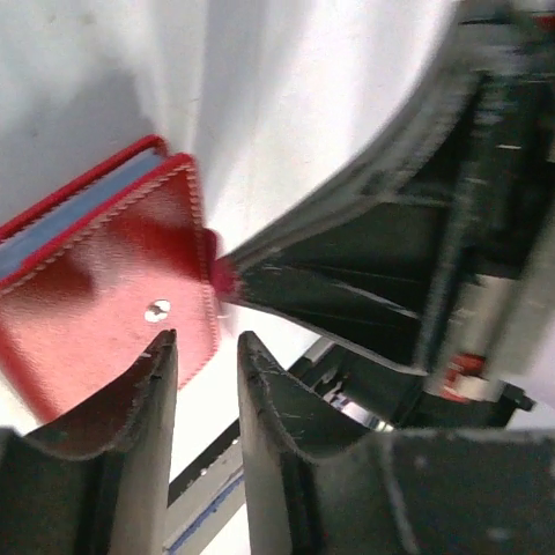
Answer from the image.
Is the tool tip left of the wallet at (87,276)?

no

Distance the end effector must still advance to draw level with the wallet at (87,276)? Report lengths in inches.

0.3

